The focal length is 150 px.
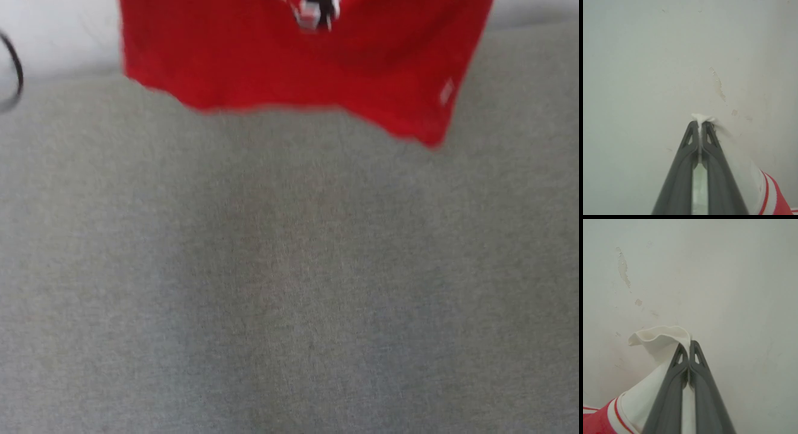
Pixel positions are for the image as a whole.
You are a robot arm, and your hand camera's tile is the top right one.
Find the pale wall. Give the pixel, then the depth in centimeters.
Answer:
[603, 59], 33.0 centimeters

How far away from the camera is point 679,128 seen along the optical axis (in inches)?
13.57

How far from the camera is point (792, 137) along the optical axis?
0.37 m

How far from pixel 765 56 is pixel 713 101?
192mm

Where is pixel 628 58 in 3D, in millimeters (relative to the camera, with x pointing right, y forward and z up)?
(-138, 337, 109)

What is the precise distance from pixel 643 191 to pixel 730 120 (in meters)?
0.25

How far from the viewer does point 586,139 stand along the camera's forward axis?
32.0cm

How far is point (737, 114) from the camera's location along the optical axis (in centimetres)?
35.9

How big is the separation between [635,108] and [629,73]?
0.08 m

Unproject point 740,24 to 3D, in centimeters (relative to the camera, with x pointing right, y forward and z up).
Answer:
(13.2, 37.1, 22.0)

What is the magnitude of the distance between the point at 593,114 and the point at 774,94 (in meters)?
0.43

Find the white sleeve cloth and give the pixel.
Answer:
(740, 167)

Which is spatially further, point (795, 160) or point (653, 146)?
point (795, 160)

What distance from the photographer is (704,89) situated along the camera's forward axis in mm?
353

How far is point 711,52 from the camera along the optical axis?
358mm

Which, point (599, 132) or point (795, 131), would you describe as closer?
point (599, 132)

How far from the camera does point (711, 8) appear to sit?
36.4cm

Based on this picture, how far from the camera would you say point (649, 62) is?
0.34 m
